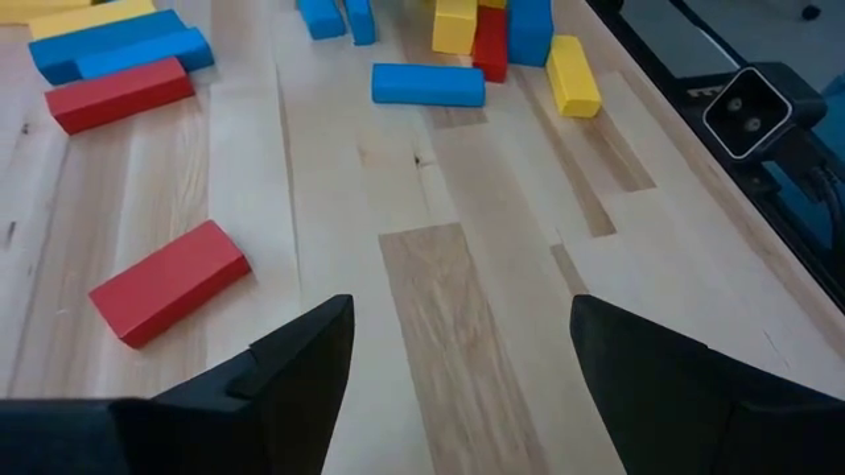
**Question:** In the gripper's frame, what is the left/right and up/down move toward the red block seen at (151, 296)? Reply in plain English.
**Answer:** In the gripper's frame, pointing the fingers straight at the red block seen at (151, 296) calls for a shift of 13.2 cm left and 3.2 cm down.

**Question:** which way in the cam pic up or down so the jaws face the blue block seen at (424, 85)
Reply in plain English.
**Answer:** From the wrist cam's viewpoint, getting the tool on the blue block seen at (424, 85) means going up.

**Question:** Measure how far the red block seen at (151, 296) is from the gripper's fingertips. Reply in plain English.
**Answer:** From the fingertips, the distance to the red block seen at (151, 296) comes to 15.4 cm.

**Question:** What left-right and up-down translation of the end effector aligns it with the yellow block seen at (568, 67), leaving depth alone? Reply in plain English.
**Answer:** Getting the TCP in line with the yellow block seen at (568, 67) takes 8.9 cm right and 6.8 cm up.

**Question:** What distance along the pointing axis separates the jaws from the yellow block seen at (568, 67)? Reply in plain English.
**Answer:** In the gripper's forward direction, the gap from the tips to the yellow block seen at (568, 67) measures 22.7 cm.

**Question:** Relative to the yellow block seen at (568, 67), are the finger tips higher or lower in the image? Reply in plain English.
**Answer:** The finger tips are lower in the image.

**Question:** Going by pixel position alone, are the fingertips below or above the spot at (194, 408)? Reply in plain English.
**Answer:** The fingertips appear above the spot at (194, 408) in the frame.

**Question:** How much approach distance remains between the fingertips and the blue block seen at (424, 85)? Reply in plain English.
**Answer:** Counting only the direction the gripper points, the blue block seen at (424, 85) is ahead of the jaw tips by 20.1 cm.

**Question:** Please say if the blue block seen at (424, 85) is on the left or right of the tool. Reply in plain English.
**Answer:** In the photo, the blue block seen at (424, 85) is found to the left of the gripper.

